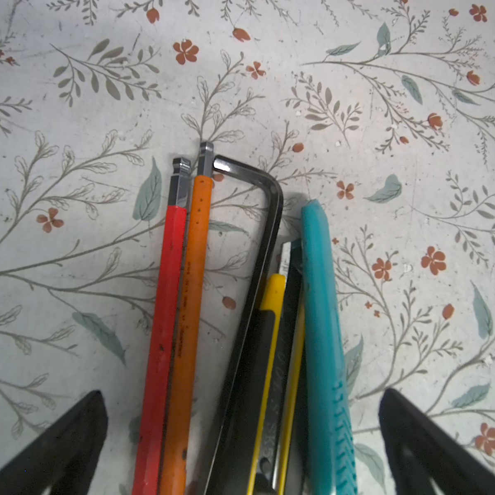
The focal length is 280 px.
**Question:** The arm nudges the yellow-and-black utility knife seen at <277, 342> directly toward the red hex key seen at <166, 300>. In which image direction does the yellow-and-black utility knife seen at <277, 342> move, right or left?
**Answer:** left

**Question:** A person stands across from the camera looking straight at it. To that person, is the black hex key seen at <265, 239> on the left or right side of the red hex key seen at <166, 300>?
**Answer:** left

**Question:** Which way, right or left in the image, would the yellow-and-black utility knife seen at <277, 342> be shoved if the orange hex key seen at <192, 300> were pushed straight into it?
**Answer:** right

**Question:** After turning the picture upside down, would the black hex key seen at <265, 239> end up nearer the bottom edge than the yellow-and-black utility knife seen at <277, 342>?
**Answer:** yes

